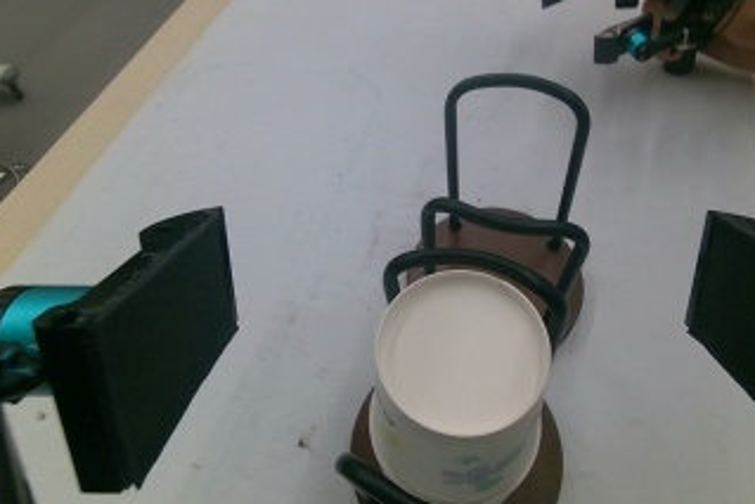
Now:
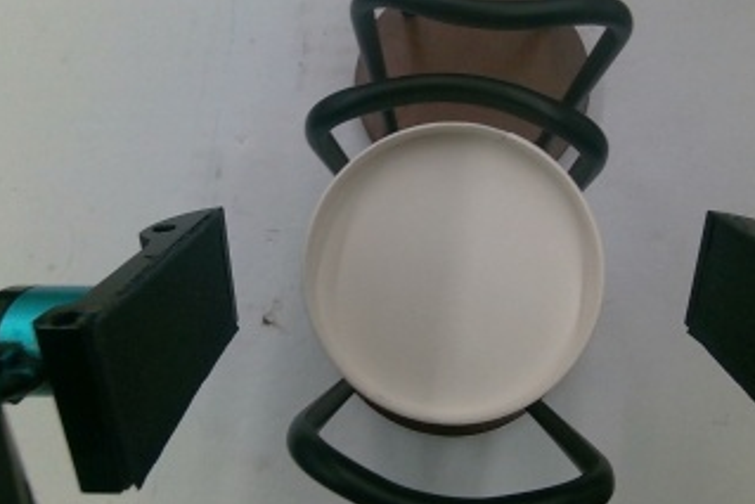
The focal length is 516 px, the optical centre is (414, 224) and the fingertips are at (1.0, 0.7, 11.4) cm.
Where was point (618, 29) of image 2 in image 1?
[582, 244]
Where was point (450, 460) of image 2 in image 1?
out of view
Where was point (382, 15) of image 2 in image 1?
[438, 224]
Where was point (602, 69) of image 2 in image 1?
[576, 270]
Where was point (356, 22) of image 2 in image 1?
[423, 218]
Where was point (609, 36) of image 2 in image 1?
[577, 248]
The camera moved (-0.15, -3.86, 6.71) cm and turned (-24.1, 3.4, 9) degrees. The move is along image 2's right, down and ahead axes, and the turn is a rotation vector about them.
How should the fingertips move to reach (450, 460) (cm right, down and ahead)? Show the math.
In image 1: out of view, so can't triangulate
Depth by eye ≈ 21.7 cm
Right of the camera = (x - centre x) × depth / focal length = (450 - 414) × 21.7 / 516 = 1.5 cm
Down from the camera = (y - centre y) × depth / focal length = (460 - 224) × 21.7 / 516 = 9.9 cm
Offset = (right, down, depth) - fingertips = (1.5, 9.9, 21.7) - (1.0, 0.7, 11.4) = (0.5, 9.2, 10.3) cm
Between the fingers? no
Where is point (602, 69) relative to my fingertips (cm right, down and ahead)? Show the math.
In image 1: (576, 270)
Lens distortion: small
Corrected for the turn = (576, 270) rotated by (24.1, -3.4, -9) degrees = (539, 23)
Shift in x = 539 - 602 = -63 px
Pixels from centre = 539 - 414 = 125 px
Depth = (focal length × move right - pixels from centre × move ahead) / shift = (516 × (-0.15) - 125 × 6.71) / (-63) = (-77.4 - 838.75) / (-63) = -916.15 / (-63) = 14.5 cm
Right of the camera = (x - centre x) × depth / focal length = (602 - 414) × 14.5 / 516 = 5.3 cm
Down from the camera = (y - centre y) × depth / focal length = (69 - 224) × 14.5 / 516 = -4.4 cm
Offset = (right, down, depth) - fingertips = (5.3, -4.4, 14.5) - (1.0, 0.7, 11.4) = (4.3, -5.1, 3.1) cm
Between the fingers? no
